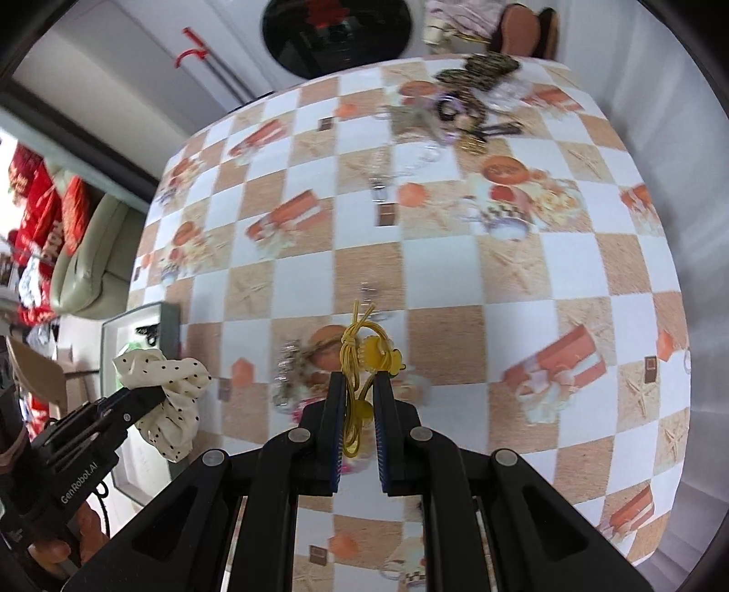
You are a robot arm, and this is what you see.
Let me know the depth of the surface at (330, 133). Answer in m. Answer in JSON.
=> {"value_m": 0.313}
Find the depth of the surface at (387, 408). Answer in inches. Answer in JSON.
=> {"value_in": 3.3}
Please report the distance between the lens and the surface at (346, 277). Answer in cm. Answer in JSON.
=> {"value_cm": 26.2}
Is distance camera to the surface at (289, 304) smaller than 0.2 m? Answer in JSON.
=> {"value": false}
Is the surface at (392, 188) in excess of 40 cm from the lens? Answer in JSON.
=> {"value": false}
